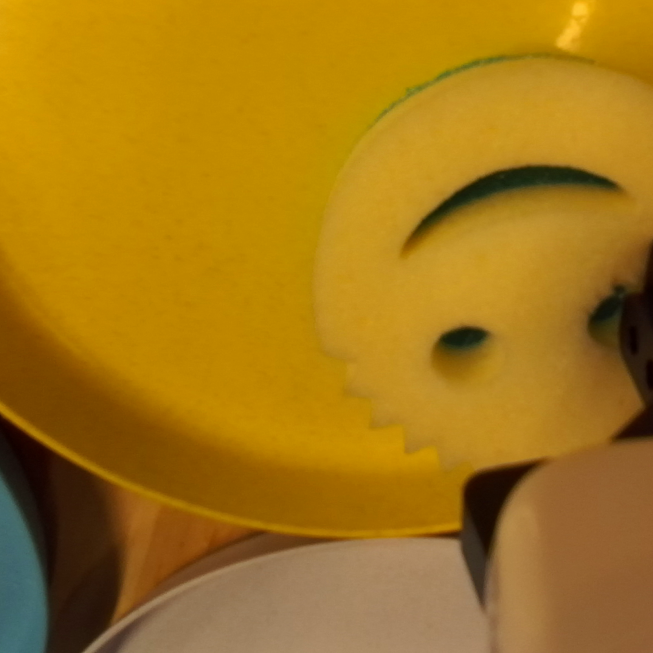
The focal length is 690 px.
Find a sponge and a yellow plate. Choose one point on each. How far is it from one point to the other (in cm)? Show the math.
Sponge: at (518, 179), depth ≈ 14.8 cm
Yellow plate: at (92, 114), depth ≈ 16.6 cm
Difference in the image plane ≈ 10.2 cm
Depth difference = 16.6 − 14.8 = 1.8 cm
Straight-line distance = √(difference in the image plane² + depth difference²) = √(10.2² + 1.8²) = 10.4 cm
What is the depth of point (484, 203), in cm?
14.7
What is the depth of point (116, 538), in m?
0.23
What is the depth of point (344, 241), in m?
0.15
